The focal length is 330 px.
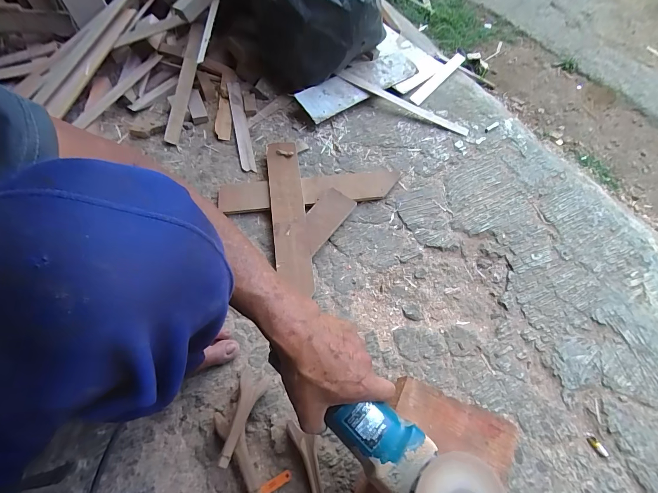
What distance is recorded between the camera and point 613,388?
0.495 m

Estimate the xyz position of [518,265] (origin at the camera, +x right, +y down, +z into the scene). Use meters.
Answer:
(0.347, 0.035, 0.593)

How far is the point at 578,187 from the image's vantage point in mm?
684

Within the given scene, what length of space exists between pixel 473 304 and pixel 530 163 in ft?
1.210

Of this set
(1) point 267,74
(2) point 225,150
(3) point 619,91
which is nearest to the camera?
(2) point 225,150

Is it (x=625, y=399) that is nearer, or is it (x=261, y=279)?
(x=261, y=279)

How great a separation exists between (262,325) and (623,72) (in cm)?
139.2

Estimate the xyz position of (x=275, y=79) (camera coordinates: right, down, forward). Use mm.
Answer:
(-126, -397, 777)

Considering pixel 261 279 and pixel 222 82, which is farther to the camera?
pixel 222 82

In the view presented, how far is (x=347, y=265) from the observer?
590mm

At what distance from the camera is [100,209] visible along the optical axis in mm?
146

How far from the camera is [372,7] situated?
26.94 inches

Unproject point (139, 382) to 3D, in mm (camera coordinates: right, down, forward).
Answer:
(-98, 70, 170)

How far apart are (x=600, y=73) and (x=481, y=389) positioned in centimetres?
113.7

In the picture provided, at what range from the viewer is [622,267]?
0.590m

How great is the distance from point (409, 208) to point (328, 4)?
1.388 ft

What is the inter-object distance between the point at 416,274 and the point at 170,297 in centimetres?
49.3

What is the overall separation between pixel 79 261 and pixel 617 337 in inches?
27.96

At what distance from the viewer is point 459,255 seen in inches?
24.04

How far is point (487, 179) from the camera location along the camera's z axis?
2.247 ft

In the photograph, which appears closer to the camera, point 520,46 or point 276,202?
point 276,202

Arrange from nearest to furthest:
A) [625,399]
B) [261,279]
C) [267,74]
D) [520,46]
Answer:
[261,279] → [625,399] → [267,74] → [520,46]

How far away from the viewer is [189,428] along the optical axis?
0.462 metres
